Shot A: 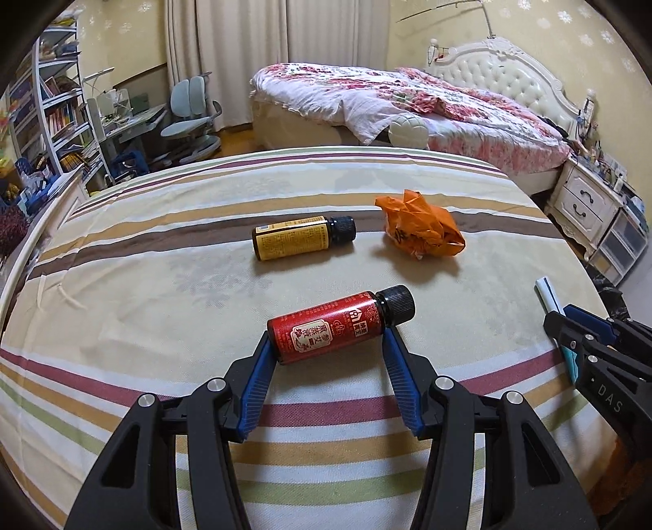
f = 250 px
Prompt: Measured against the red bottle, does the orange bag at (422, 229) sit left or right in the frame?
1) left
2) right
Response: 2) right

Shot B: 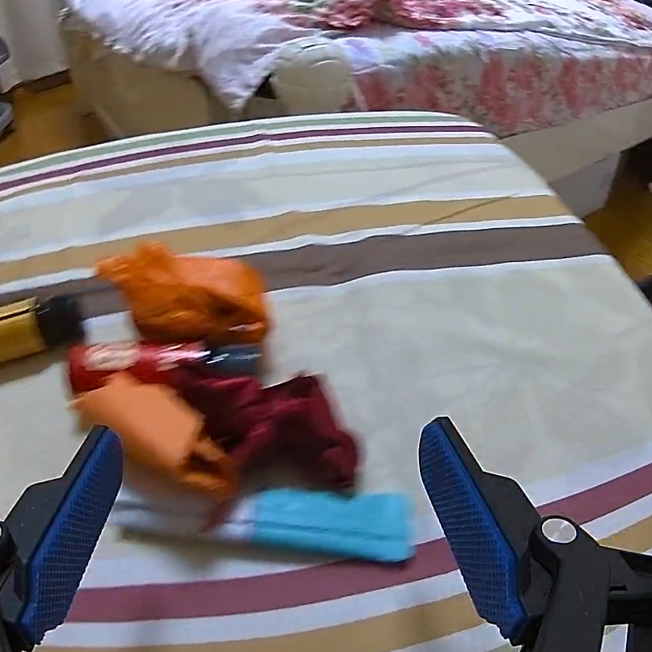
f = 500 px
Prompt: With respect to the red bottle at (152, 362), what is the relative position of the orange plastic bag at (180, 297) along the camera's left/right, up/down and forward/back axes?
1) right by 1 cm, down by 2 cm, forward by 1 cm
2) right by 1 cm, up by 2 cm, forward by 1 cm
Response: 2) right by 1 cm, up by 2 cm, forward by 1 cm

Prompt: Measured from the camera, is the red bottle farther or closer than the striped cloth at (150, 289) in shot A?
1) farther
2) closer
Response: 2) closer

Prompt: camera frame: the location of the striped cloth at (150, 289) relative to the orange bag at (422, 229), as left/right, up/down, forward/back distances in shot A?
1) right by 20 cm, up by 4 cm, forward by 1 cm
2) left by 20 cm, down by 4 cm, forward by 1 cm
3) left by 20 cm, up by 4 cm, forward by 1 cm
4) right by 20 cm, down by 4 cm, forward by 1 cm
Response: 2) left by 20 cm, down by 4 cm, forward by 1 cm

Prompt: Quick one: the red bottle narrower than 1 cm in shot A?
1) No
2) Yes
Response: 1) No

